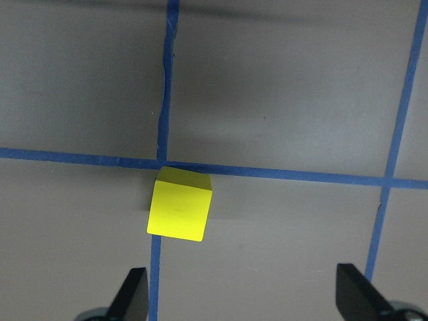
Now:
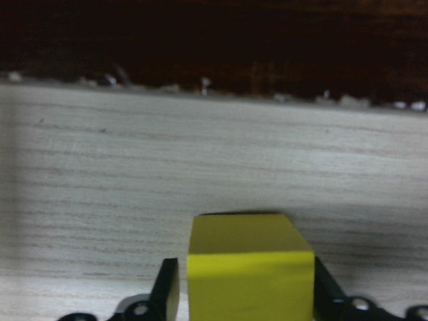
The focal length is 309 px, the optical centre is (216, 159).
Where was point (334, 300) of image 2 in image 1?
on the gripper
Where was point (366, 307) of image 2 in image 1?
on the gripper
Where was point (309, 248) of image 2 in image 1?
moved
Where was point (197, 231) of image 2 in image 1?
moved
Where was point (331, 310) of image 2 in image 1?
on the gripper
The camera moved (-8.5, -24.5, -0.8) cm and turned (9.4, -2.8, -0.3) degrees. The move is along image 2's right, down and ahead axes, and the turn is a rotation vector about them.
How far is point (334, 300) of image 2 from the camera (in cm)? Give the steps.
Match in image 1: it moves with the camera, so can't triangulate
Estimated depth ≈ 10.8 cm
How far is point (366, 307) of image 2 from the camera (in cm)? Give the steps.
Match in image 1: it moves with the camera, so can't triangulate
Estimated depth ≈ 11.2 cm
